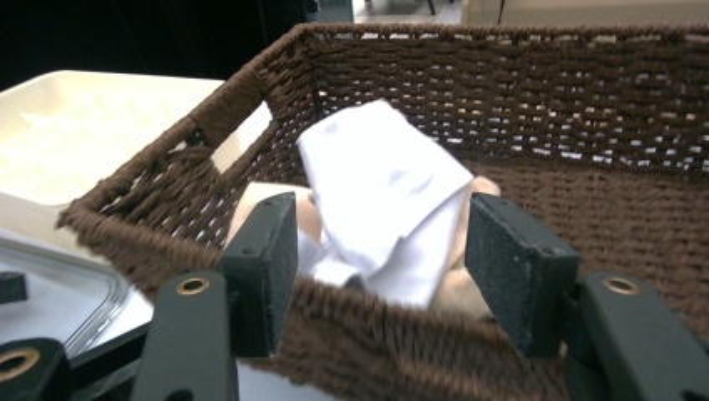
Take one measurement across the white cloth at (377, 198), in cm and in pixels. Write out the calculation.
Physical span ≈ 9.2 cm
Endpoints: (308, 178), (456, 221)
Apparent span = √((456 − 308)² + (221 − 178)²) = 154 px
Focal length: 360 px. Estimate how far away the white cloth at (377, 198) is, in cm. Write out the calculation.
Distance = focal length × physical span ÷ apparent span = 360 × 9.2 ÷ 154 = 21.5 cm
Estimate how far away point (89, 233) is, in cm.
15.3
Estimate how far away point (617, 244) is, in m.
0.254
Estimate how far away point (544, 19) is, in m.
1.281
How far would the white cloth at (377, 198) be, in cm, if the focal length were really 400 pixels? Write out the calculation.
Distance = focal length × physical span ÷ apparent span = 400 × 9.2 ÷ 154 = 23.9 cm
